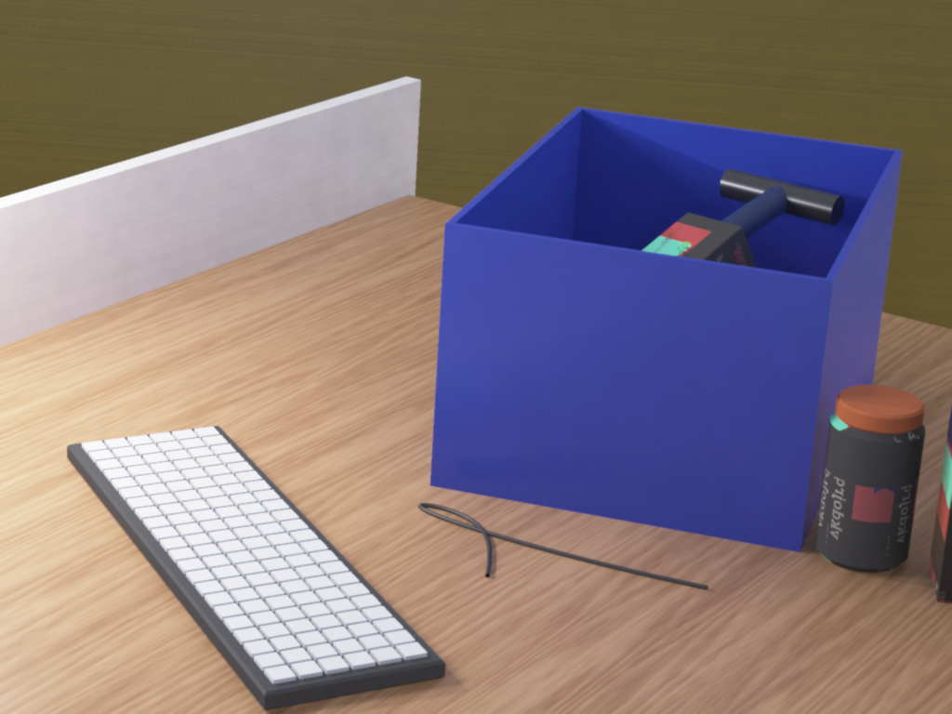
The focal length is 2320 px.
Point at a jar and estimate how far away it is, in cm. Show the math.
Pixel: (870, 478)
Endpoints: (857, 571), (883, 386)
Span in the image = √((883 − 857)² + (571 − 386)²) = 187 px
True span ≈ 14.1 cm
Depth = focal length × true span ÷ span in the image = 2320 × 14.1 ÷ 187 = 174.9 cm
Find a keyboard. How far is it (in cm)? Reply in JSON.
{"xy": [253, 569], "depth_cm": 166.5}
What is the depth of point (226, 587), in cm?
163.7
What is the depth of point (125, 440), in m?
1.877
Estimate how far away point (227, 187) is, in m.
2.324
